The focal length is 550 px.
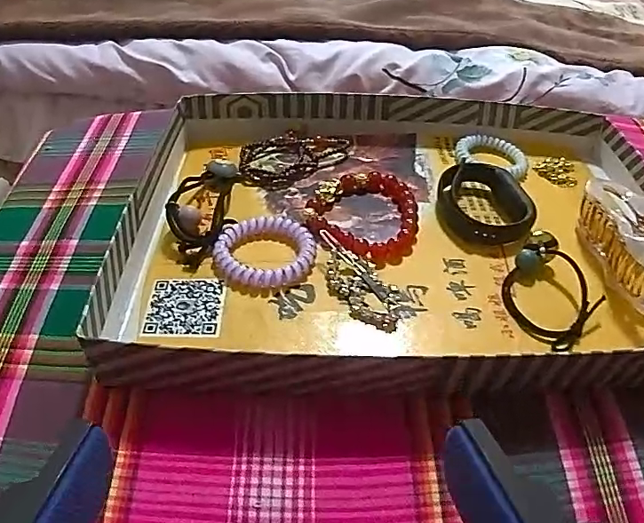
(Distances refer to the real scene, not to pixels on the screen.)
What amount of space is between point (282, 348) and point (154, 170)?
0.468 feet

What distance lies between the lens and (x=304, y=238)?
292 millimetres

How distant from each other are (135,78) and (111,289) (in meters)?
0.49

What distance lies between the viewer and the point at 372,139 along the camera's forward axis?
1.283ft

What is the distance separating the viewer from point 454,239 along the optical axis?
1.004 feet

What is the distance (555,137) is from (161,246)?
0.30 meters

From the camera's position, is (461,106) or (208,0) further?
(208,0)

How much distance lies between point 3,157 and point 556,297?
73.6 centimetres

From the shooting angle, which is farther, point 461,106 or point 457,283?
point 461,106

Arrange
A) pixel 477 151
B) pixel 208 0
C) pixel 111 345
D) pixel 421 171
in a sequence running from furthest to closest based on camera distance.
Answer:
pixel 208 0
pixel 477 151
pixel 421 171
pixel 111 345

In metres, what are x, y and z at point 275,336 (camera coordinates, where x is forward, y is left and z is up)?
(0.252, 0.021, -0.035)

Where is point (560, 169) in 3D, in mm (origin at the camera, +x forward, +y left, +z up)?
(371, -175, 68)

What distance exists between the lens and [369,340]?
252 mm

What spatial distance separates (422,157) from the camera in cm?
37.5

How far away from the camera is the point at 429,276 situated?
28.4 cm

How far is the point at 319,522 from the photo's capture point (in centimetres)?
18.8

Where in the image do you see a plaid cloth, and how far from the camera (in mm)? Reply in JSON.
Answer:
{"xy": [288, 503], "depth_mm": 194}

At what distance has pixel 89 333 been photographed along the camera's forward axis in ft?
0.71
